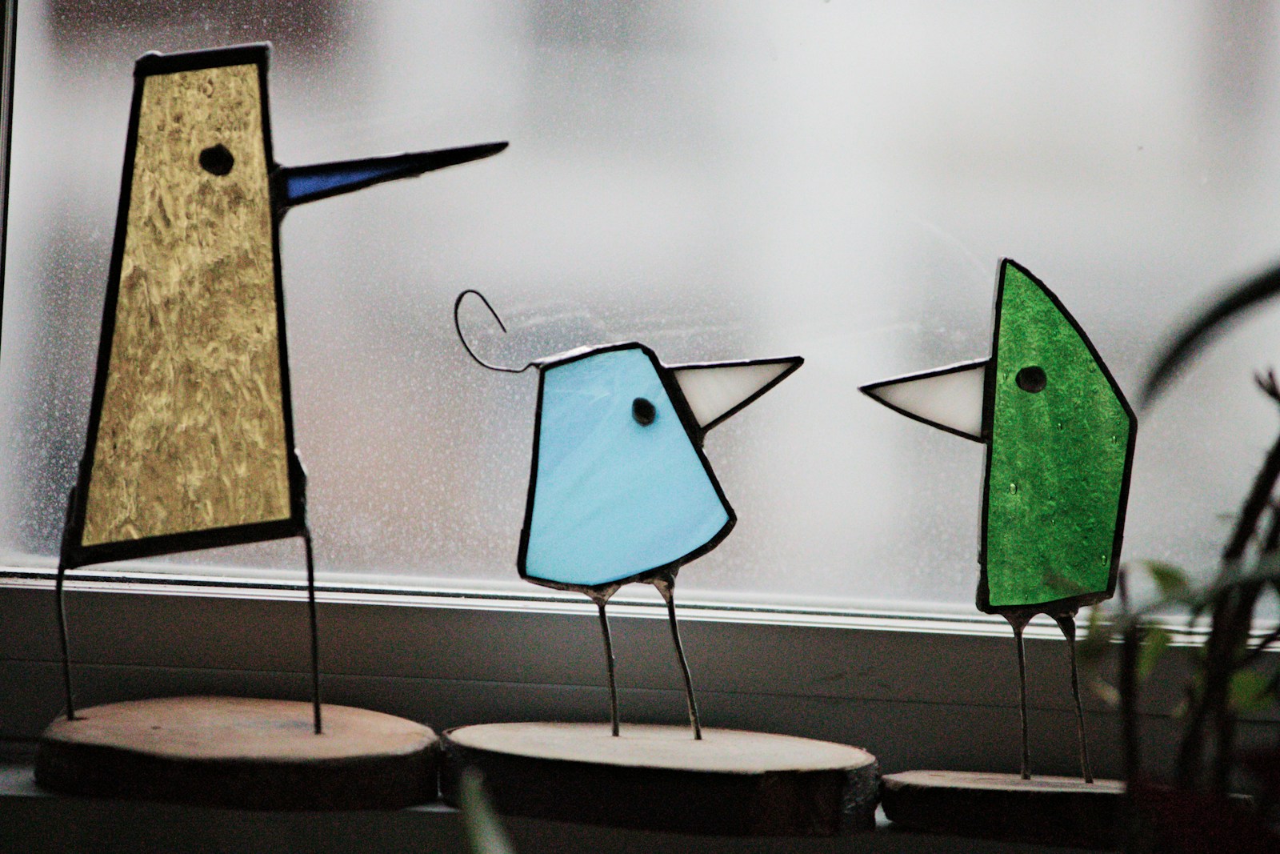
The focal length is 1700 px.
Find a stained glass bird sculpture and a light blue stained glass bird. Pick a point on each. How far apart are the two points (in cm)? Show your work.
Stained glass bird sculpture: at (200, 326), depth ≈ 39.6 cm
Light blue stained glass bird: at (626, 471), depth ≈ 41.0 cm
Gap in the image plane ≈ 10.5 cm
Depth gap = 41.0 − 39.6 = 1.4 cm
Distance = √(gap in the image plane² + depth gap²) = √(10.5² + 1.4²) = 10.6 cm
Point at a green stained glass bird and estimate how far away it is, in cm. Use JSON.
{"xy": [1038, 463], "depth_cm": 40.5}
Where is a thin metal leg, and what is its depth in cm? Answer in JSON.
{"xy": [313, 627], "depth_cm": 39.6}
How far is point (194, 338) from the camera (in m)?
0.395
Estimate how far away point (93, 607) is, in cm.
43.7
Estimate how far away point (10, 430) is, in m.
0.456
